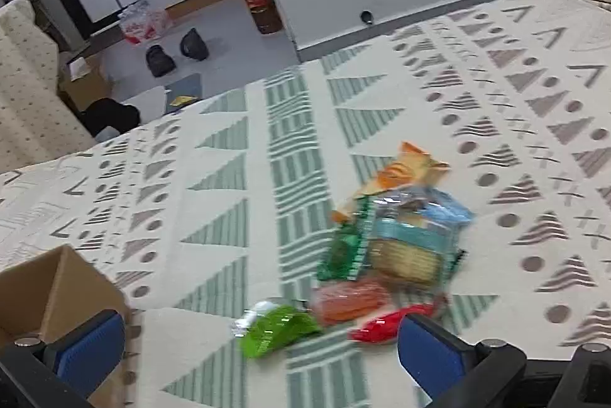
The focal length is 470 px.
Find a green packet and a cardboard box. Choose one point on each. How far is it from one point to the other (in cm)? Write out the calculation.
Green packet: at (272, 323), depth ~ 32.0 cm
Cardboard box: at (63, 286), depth ~ 32.0 cm
Gap in the image plane ~ 15.5 cm
Depth gap = 32.0 - 32.0 = 0.0 cm
Straight-line distance = sqrt(gap in the image plane**2 + depth gap**2) = sqrt(15.5**2 + 0.0**2) = 15.5 cm
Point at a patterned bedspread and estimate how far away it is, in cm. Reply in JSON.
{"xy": [593, 141], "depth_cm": 33.4}
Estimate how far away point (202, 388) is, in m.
0.329
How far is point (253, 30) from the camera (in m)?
2.033
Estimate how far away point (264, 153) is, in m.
0.520
